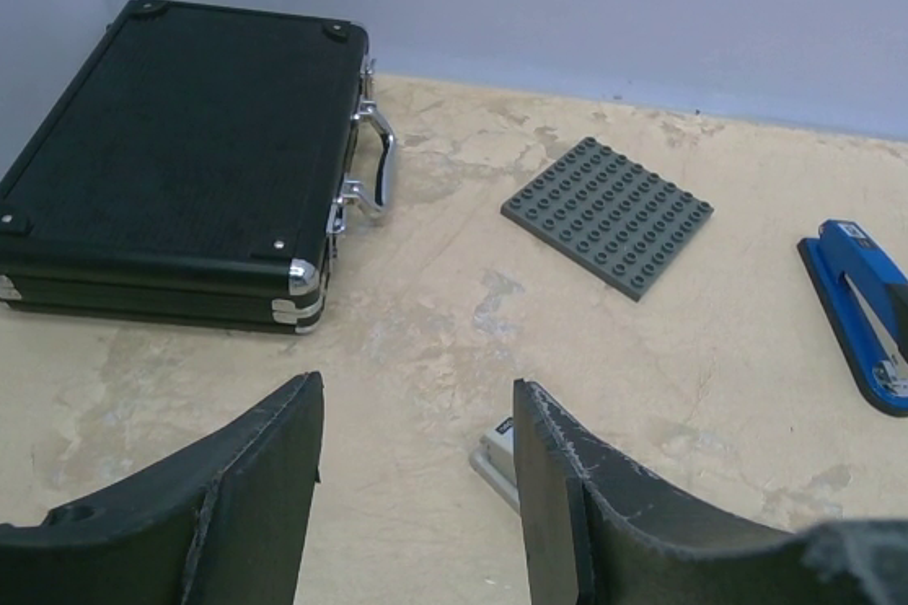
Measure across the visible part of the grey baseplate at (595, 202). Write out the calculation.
Real size ≈ 12.8 cm
Opposite edges: (545, 169), (677, 256)
Size in pixels = sqrt((677 - 545)^2 + (256 - 169)^2) = 158 px
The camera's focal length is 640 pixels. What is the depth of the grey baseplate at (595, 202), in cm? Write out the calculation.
Distance from the camera = focal length * real size / size in pixels = 640 * 12.8 / 158 = 51.8 cm
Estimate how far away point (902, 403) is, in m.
0.418
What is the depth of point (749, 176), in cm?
56.7
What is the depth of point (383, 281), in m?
0.448
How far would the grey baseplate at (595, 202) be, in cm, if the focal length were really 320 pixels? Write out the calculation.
Distance from the camera = focal length * real size / size in pixels = 320 * 12.8 / 158 = 25.9 cm
